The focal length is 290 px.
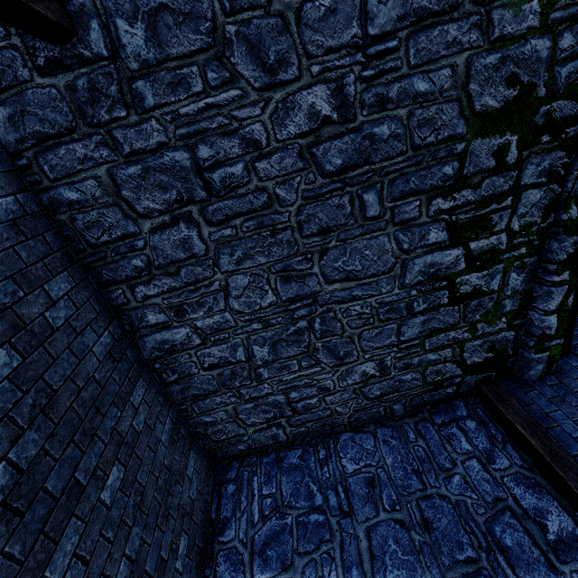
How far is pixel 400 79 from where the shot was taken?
268cm

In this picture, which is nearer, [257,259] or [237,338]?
[257,259]

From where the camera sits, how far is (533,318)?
4.04 meters

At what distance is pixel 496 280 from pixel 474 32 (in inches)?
106

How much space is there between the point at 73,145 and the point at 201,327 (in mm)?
2239

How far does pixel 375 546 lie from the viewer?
349 centimetres

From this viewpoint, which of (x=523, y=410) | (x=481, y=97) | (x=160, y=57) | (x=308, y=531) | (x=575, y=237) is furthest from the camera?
(x=523, y=410)

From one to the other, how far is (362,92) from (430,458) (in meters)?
4.71

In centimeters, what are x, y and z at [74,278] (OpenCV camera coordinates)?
(-220, -11, 297)

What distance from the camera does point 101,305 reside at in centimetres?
325

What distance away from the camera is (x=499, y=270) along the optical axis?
373cm

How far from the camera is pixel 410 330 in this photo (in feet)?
13.2

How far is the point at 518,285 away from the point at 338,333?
8.18 ft

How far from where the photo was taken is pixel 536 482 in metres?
3.60

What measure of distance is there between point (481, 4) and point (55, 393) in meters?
4.89

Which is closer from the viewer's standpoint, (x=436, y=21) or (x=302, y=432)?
(x=436, y=21)

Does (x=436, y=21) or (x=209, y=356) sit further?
(x=209, y=356)

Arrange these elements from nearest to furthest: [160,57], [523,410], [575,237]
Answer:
[160,57]
[575,237]
[523,410]

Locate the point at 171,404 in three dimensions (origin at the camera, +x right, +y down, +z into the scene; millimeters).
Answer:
(-1662, 1623, 4074)

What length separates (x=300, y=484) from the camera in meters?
4.33

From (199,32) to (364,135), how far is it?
1.67 metres

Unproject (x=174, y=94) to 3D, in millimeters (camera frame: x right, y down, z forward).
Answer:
(-1009, -1719, 2553)

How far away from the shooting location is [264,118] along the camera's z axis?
2.71 m
